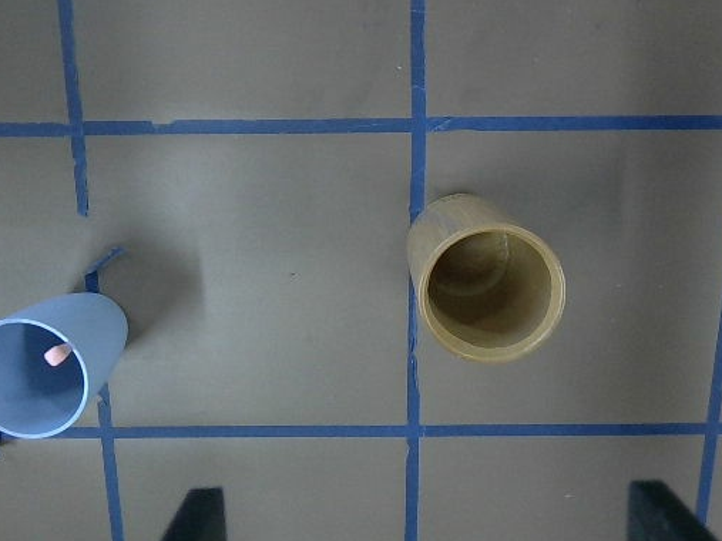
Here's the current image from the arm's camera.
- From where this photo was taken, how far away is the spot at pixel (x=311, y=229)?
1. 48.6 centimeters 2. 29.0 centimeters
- 1
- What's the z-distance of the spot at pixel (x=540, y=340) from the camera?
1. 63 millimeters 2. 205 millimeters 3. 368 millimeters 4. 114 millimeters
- 3
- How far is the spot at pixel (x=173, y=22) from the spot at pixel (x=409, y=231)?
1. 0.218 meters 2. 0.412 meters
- 1
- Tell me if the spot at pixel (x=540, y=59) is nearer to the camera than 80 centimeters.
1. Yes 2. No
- 1
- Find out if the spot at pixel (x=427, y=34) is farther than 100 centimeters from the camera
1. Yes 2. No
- 2
